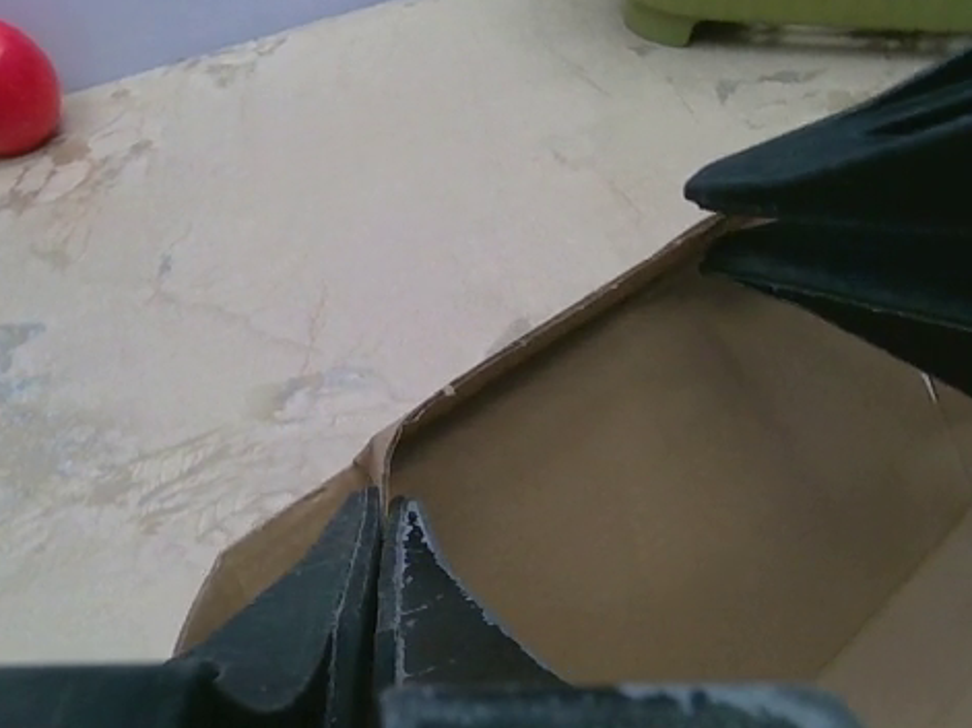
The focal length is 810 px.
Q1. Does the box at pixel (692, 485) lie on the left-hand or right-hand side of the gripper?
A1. right

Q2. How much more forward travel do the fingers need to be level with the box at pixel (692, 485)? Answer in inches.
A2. 1.4

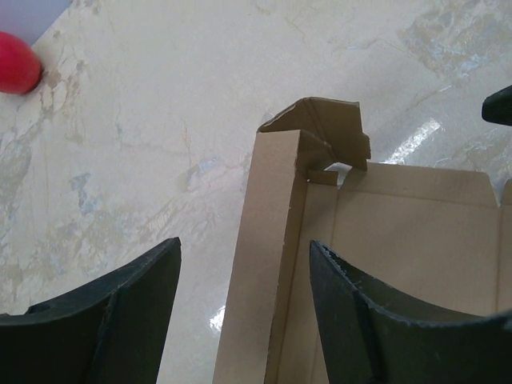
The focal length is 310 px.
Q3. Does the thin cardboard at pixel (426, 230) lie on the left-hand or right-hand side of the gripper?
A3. right

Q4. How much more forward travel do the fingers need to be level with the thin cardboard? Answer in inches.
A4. 2.8

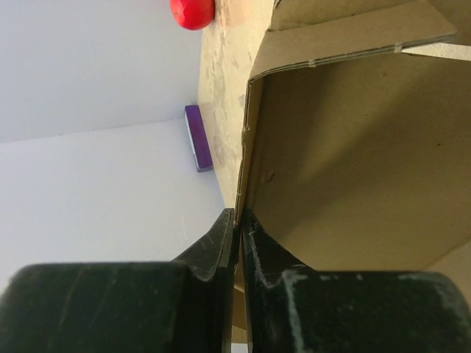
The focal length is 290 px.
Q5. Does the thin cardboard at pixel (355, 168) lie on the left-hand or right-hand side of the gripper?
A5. right

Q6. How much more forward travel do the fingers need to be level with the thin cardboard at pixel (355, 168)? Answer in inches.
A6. 1.2

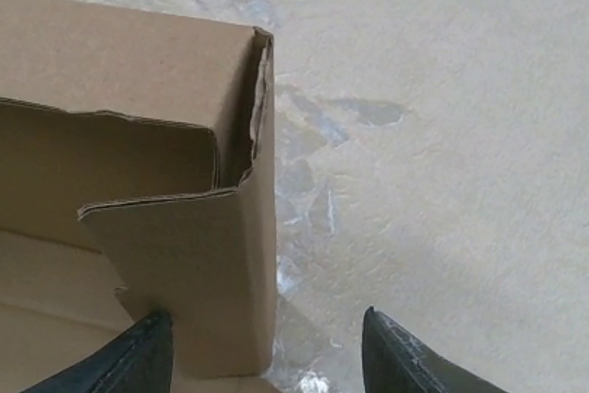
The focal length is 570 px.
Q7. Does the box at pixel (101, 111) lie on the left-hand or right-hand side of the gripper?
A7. left

